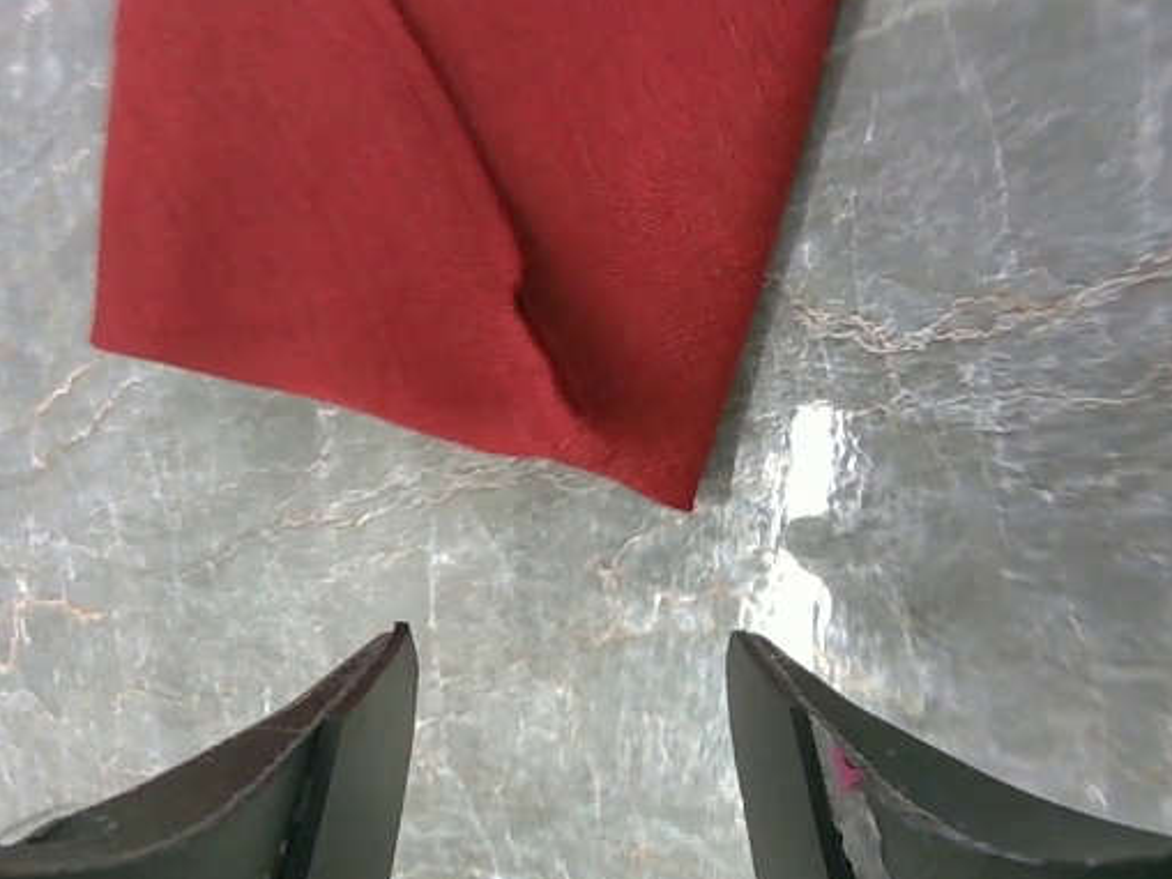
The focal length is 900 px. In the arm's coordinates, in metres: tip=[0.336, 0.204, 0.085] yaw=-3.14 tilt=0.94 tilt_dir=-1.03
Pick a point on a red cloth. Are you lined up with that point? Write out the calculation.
Red cloth: at (466, 210)
Where the gripper would land if lowered vertically: (752, 594)
Error right in the image ≈ -0.075 m
Error up in the image ≈ 0.094 m
Image right, in the arm's axes = (cos(yaw), sin(yaw)) = (cos(-3.14), sin(-3.14)) = (-1.000, -0.002)
Image up, in the arm's axes = (-sin(yaw), cos(yaw)) = (0.002, -1.000)
Move = error right × image right + error up × image up = -0.075 × (-1.000, -0.002) + 0.094 × (0.002, -1.000) = (0.075, -0.094) m
Goal = tip + move = (0.336, 0.204) + (0.075, -0.094) = (0.411, 0.110) m
Distance to move = √(0.075² + (-0.094)²) = 0.120 m
Lined up (within 0.02 m)? 0.120 ≥ 0.02, so no
